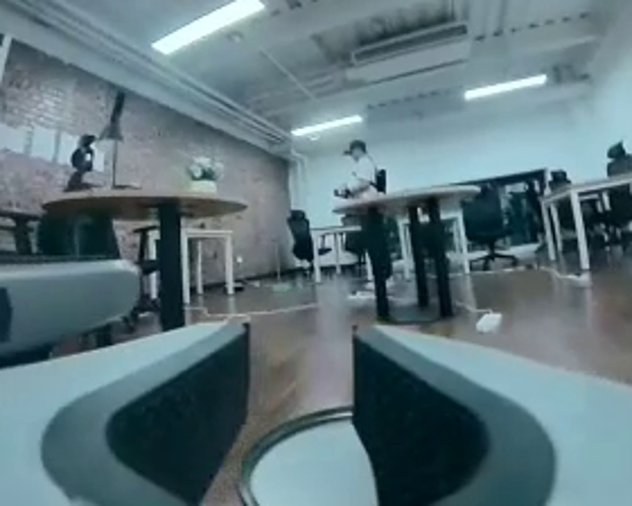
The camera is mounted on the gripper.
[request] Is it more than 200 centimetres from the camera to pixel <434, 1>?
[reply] yep
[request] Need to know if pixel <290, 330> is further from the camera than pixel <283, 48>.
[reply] nope
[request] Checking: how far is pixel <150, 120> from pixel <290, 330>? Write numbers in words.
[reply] two hundred ninety centimetres
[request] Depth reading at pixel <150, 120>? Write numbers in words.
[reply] three hundred forty-one centimetres
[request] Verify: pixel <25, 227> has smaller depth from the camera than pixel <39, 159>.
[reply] yep
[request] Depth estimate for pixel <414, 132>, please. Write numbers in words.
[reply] five hundred eleven centimetres
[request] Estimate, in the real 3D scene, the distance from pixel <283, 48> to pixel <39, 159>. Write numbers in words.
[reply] two hundred ninety-seven centimetres
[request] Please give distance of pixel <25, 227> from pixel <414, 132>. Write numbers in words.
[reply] five hundred fifteen centimetres
